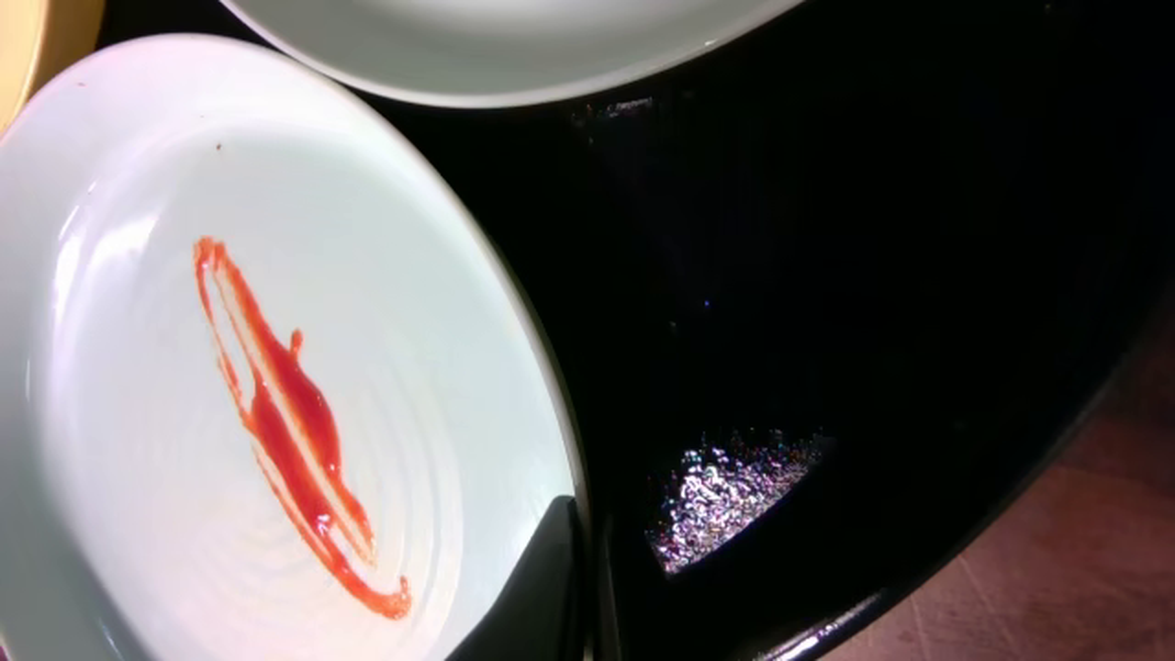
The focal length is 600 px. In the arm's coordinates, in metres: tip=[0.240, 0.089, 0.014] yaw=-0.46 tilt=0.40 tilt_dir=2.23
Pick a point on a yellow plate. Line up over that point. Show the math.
Yellow plate: at (67, 30)
Going straight down, the gripper lands at: (622, 481)
Error right in the image ~ -0.134 m
Error up in the image ~ 0.089 m
Image right, in the arm's axes = (cos(yaw), sin(yaw)) = (cos(-0.46), sin(-0.46)) = (0.896, -0.444)
Image up, in the arm's axes = (-sin(yaw), cos(yaw)) = (0.444, 0.896)
Move = error right * image right + error up * image up = -0.134 * (0.896, -0.444) + 0.089 * (0.444, 0.896) = (-0.081, 0.139) m
Goal = tip + move = (0.240, 0.089) + (-0.081, 0.139) = (0.159, 0.228) m
Length of the move = sqrt((-0.081)**2 + 0.139**2) = 0.161 m
Lined up before the move (within 0.02 m)? 0.161 >= 0.02, so no
